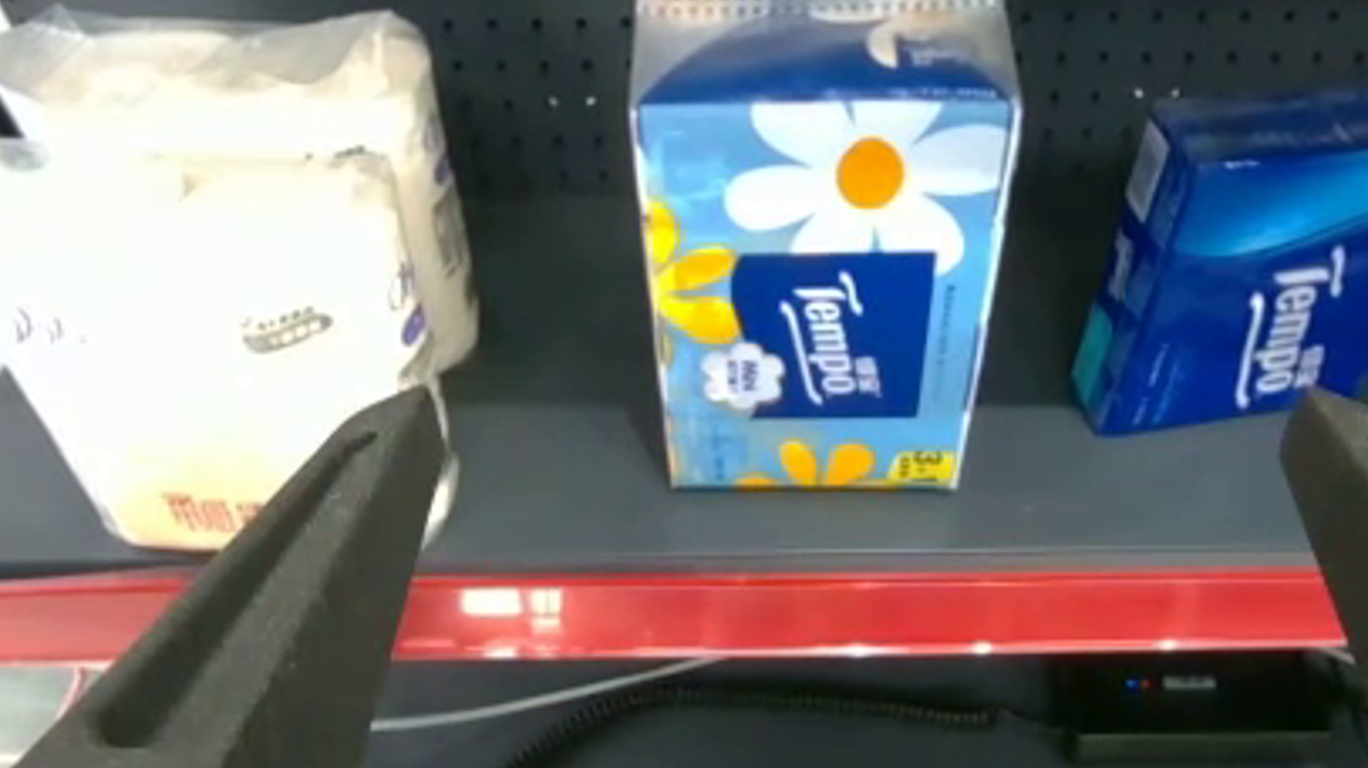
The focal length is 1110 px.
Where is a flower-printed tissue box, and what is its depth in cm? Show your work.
Pixel: (823, 122)
Opposite edges: (648, 245), (999, 245)
Span in pixels = 999 - 648 = 351 px
Real span ≈ 13.2 cm
Depth = focal length · real span / span in pixels = 1110 · 13.2 / 351 = 41.7 cm
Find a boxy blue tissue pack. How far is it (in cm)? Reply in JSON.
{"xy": [1302, 193], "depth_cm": 45.1}
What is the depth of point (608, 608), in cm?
49.4
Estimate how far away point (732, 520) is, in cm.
51.0
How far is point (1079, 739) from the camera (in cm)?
83.4
